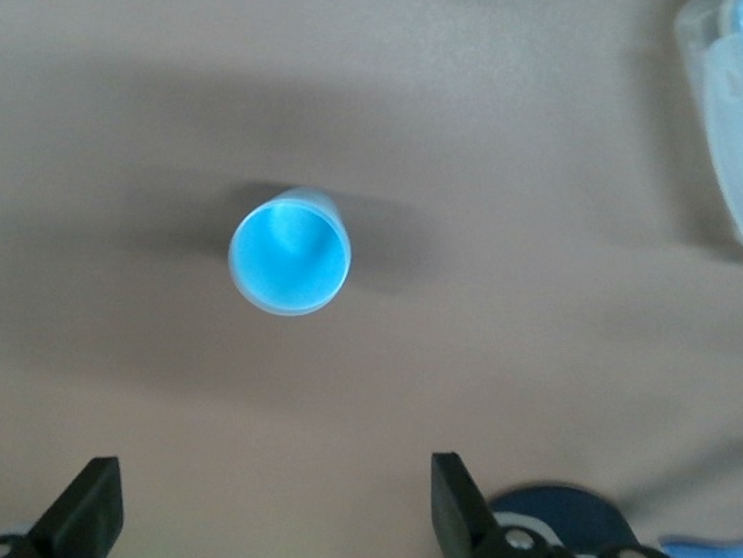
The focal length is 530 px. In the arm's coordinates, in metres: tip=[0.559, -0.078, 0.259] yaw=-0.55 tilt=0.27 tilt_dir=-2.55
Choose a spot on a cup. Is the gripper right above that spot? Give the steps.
Cup: at (289, 255)
Where the gripper would land: (334, 223)
Offset right in the image ~ -0.035 m
Offset up in the image ~ -0.026 m
Image right, in the arm's axes = (cos(yaw), sin(yaw)) = (cos(-0.55), sin(-0.55)) = (0.853, -0.523)
Image up, in the arm's axes = (-sin(yaw), cos(yaw)) = (0.523, 0.853)
Move = offset right * image right + offset up * image up = -0.035 * (0.853, -0.523) + (-0.026) * (0.523, 0.853) = (-0.043, -0.004) m
Goal = tip + move = (0.559, -0.078) + (-0.043, -0.004) = (0.516, -0.082) m
Distance to move = sqrt((-0.043)**2 + (-0.004)**2) = 0.043 m
Lined up (within 0.02 m)? 0.043 >= 0.02, so no
